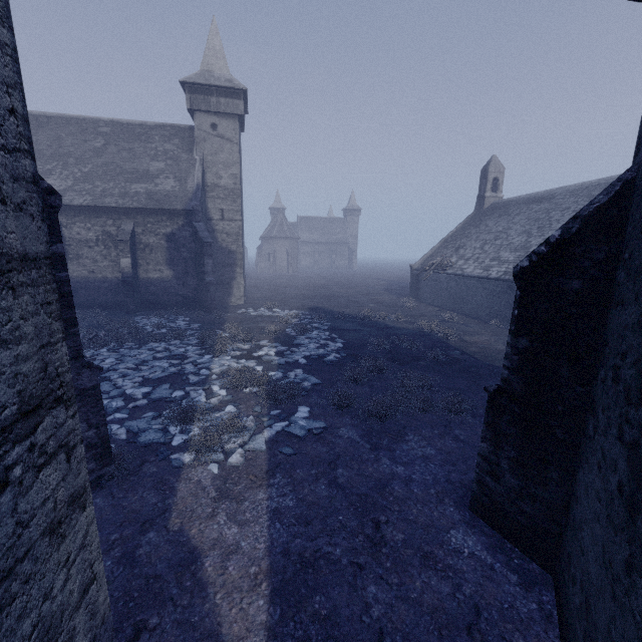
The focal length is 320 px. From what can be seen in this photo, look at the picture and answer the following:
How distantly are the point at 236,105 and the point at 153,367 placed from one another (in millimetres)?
20212

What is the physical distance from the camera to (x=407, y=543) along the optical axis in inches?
189

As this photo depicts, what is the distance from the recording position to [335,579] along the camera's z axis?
4.25 metres

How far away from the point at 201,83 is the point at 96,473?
82.0ft

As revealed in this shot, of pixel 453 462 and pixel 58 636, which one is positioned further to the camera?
pixel 453 462

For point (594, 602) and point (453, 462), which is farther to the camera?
point (453, 462)

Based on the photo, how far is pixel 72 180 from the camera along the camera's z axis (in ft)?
68.8

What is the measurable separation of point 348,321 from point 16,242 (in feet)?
61.5

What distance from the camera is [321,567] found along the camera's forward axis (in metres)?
4.41

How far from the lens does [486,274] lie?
69.9ft

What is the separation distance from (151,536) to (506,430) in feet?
18.2

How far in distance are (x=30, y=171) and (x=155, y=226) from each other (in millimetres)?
22254

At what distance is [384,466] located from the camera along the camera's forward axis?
652 cm

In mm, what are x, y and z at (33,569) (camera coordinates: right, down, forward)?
(-1820, 1573, 2033)

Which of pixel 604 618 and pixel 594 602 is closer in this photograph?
pixel 604 618

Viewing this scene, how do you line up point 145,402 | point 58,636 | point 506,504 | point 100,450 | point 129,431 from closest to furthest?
point 58,636, point 506,504, point 100,450, point 129,431, point 145,402

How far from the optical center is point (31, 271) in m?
2.07

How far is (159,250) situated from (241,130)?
40.4 feet

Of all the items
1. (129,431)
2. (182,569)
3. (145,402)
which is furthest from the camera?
(145,402)

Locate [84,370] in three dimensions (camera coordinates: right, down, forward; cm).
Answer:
(-396, 83, 538)

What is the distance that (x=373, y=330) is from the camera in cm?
1806

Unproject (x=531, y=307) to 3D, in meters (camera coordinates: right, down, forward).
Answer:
(2.80, -0.18, 4.28)

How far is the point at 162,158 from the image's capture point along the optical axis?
74.1 ft
